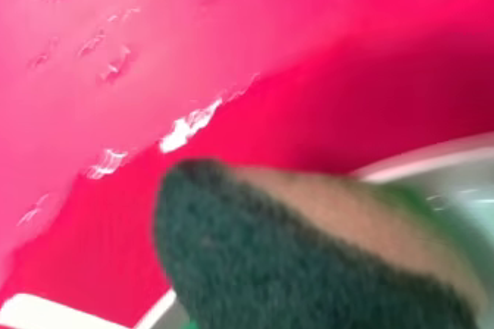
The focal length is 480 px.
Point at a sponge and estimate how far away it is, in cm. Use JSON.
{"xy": [324, 282], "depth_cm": 6.7}
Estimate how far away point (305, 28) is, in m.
0.091
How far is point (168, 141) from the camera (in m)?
0.099
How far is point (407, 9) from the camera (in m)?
0.088
